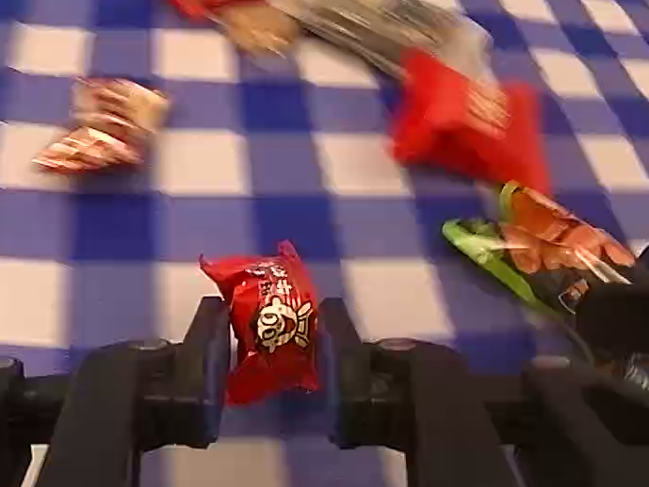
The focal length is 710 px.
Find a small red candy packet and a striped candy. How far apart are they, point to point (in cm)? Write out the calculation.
Small red candy packet: at (272, 305), depth: about 14.8 cm
Striped candy: at (107, 131), depth: about 22.0 cm
Difference in the image plane: about 6.5 cm
Depth difference = 22.0 - 14.8 = 7.2 cm
Distance = sqrt(difference in the image plane^2 + depth difference^2) = sqrt(6.5^2 + 7.2^2) = 9.7 cm
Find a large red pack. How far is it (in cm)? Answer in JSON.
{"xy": [465, 121], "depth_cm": 23.1}
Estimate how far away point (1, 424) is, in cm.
8.1
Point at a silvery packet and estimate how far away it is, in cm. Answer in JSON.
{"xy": [371, 8], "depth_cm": 27.7}
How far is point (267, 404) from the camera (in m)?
0.179
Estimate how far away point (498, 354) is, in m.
0.199
